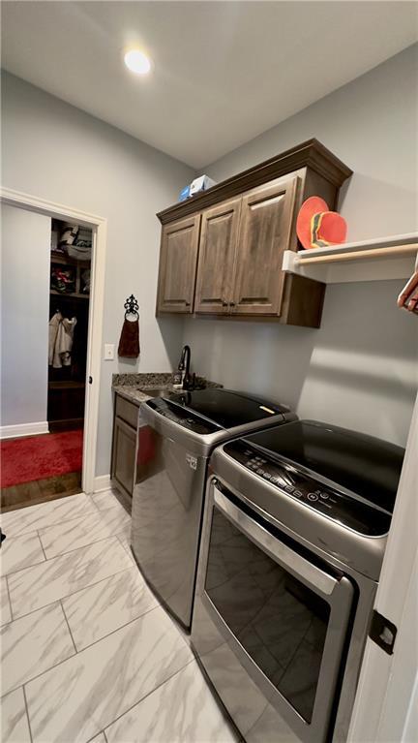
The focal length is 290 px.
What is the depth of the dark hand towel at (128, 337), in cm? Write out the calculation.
Endpoints: (128, 320), (128, 359)
True size ≈ 30.9 cm
Apparent size = 359 − 320 = 39 px
Depth = focal length × true size / apparent size = 290 × 30.9 / 39 = 229.8 cm
